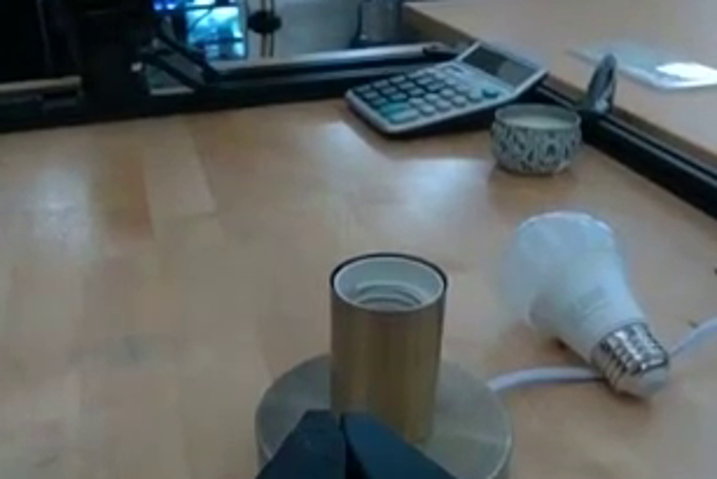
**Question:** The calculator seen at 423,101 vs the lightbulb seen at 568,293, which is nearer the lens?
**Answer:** The lightbulb.

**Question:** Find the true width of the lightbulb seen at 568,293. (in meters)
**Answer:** 0.043 meters.

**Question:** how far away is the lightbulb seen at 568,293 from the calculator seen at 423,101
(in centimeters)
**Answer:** 34.5 centimeters.

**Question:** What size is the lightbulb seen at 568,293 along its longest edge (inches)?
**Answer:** 3.4 inches.

